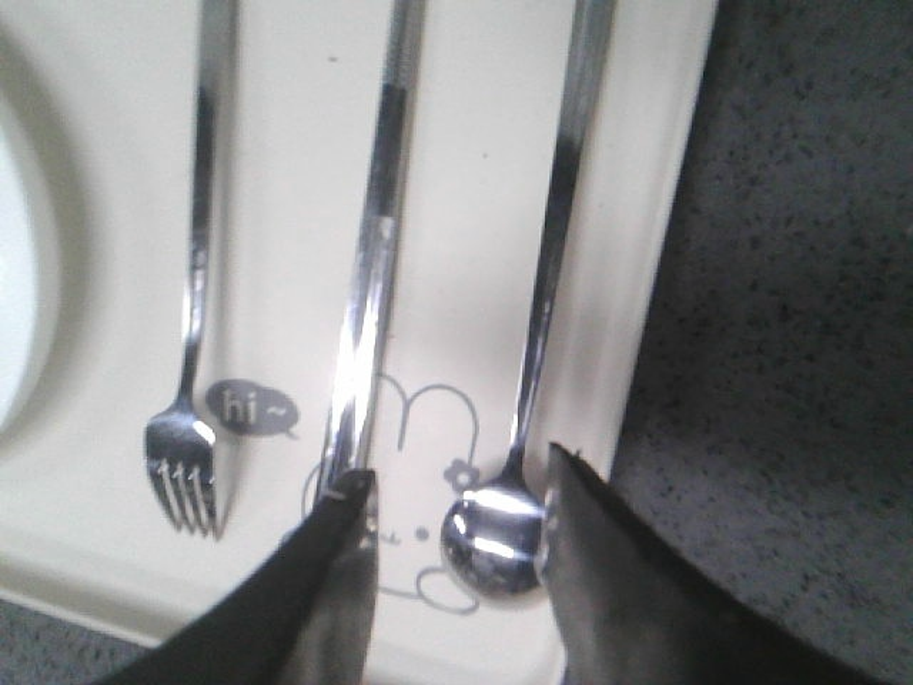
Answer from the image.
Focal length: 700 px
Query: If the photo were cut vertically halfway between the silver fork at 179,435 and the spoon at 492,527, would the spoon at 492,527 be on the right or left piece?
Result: right
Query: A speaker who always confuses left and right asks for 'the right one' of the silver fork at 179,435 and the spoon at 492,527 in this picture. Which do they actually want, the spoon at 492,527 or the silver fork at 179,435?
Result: the silver fork
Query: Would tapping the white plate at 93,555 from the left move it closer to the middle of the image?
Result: yes
